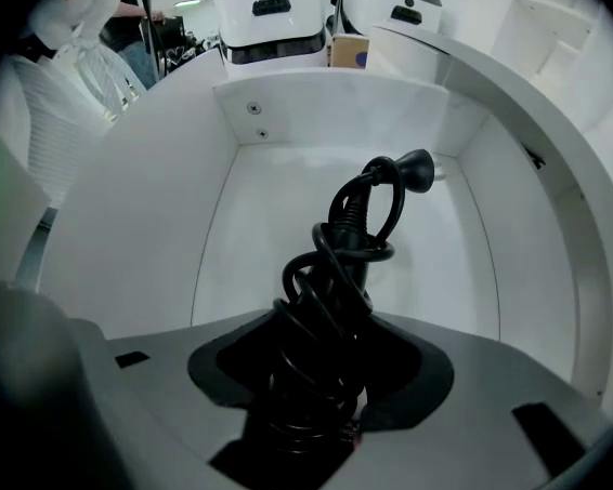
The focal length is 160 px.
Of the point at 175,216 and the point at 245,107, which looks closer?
the point at 175,216

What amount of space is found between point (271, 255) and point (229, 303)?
54 mm

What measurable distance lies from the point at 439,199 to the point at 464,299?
4.02 inches

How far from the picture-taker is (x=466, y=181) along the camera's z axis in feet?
0.451

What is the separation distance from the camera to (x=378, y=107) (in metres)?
0.122

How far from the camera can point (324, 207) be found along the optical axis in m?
0.146

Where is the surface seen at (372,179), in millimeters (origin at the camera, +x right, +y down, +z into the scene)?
(36, -37, 83)

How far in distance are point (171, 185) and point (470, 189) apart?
0.300 metres

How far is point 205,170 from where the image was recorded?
0.446ft

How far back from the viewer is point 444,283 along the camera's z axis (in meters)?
0.112

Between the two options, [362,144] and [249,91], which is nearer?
[249,91]

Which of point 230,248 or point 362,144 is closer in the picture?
point 230,248

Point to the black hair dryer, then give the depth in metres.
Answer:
(331, 295), 0.078 metres

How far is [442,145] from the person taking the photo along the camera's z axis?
14.0cm

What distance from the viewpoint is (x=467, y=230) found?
0.399ft

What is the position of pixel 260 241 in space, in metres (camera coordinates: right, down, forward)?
(-0.040, -0.003, 0.142)

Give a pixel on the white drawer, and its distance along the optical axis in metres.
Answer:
[331,120], 0.145 metres

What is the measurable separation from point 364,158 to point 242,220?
0.478 ft

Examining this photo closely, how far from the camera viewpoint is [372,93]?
11.1 cm
